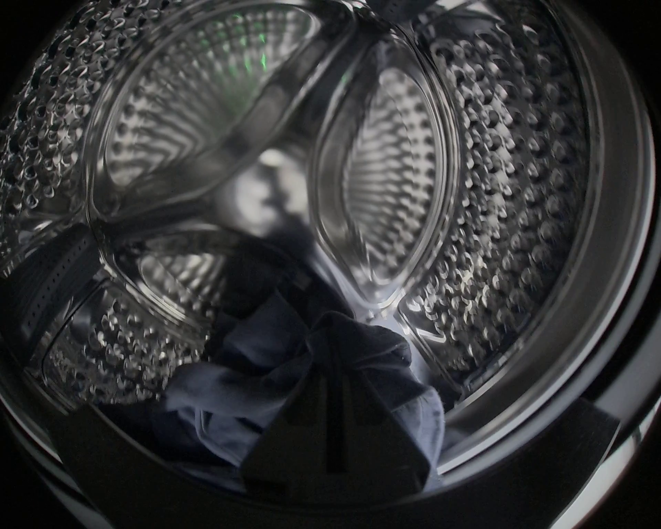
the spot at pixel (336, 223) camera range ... 19 centimetres.
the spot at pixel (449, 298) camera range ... 22 centimetres.
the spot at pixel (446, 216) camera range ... 23 centimetres.
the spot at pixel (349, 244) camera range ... 21 centimetres.
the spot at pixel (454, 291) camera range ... 21 centimetres.
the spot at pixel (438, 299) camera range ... 23 centimetres.
